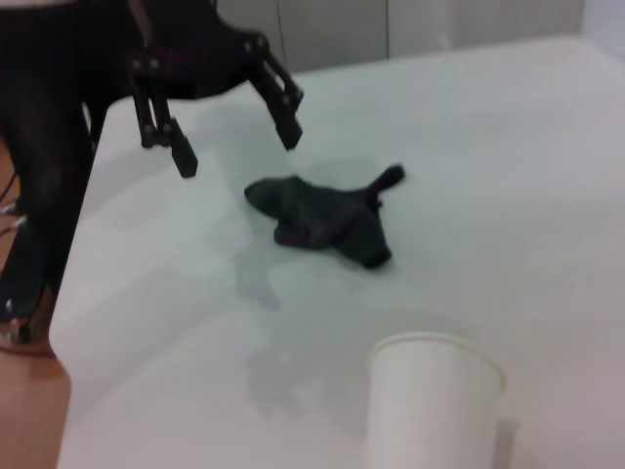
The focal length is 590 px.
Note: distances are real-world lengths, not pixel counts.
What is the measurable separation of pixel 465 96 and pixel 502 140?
0.091 m

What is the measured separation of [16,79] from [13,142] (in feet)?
0.531

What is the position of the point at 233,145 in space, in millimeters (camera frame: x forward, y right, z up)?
(598, -86, 92)

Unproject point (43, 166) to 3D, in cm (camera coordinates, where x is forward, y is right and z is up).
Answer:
(138.5, -64.0, 16.2)

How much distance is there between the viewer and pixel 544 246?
0.441 metres

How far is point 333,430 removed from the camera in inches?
13.23

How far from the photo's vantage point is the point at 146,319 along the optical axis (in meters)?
0.420

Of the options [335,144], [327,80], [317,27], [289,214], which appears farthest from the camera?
[317,27]

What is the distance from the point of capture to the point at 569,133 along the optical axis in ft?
1.831

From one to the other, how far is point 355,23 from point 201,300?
4.191ft

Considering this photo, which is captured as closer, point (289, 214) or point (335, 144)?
point (289, 214)

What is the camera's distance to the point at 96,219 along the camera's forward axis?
520 millimetres

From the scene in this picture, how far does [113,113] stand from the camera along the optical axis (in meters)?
0.673

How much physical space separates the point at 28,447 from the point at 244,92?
100.2cm

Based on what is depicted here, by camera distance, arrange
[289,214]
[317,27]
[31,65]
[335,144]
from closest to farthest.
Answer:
[289,214] → [335,144] → [31,65] → [317,27]

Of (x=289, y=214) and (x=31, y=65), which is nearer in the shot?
(x=289, y=214)

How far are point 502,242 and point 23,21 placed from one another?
1.120 metres

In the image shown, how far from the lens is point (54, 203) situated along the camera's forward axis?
56.55 inches

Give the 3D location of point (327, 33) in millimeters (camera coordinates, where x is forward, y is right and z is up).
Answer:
(1561, 22, 533)

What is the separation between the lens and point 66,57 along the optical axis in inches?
50.77

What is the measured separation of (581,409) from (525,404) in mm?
30

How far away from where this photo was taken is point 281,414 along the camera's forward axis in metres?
0.348

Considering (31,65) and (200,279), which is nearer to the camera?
(200,279)
